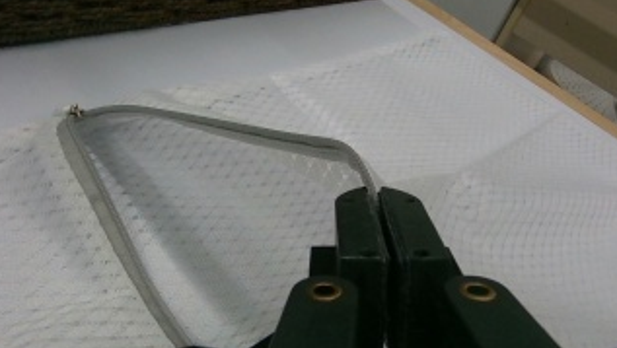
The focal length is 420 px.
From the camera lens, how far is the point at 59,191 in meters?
0.170

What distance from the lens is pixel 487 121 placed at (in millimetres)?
295

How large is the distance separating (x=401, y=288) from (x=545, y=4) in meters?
1.448

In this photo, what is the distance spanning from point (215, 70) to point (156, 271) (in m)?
0.140

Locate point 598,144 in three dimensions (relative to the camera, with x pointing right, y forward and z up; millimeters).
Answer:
(220, 306, 22)

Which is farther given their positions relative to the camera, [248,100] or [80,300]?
[248,100]

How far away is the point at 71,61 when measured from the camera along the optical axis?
236 mm

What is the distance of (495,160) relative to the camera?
0.860ft

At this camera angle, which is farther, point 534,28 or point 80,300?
point 534,28

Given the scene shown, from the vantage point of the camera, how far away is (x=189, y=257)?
168mm

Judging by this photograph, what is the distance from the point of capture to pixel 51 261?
15.3cm

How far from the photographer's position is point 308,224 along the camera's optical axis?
0.620ft

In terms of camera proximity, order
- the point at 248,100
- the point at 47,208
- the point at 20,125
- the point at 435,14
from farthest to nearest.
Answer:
the point at 435,14 > the point at 248,100 > the point at 20,125 > the point at 47,208

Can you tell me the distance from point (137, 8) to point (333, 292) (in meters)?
0.247

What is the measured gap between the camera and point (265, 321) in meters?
0.153

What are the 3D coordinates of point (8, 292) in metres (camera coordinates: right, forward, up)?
(-0.098, 0.143, -0.039)

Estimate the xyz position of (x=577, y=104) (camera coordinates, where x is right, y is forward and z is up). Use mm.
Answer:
(259, 392, 68)

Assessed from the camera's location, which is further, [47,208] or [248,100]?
[248,100]

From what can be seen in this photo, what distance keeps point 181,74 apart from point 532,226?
0.215m

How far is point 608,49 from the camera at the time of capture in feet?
3.805

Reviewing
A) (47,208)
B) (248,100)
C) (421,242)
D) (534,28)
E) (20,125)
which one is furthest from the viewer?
(534,28)

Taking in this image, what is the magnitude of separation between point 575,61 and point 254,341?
4.662 ft

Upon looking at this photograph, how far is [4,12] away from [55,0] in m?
0.023
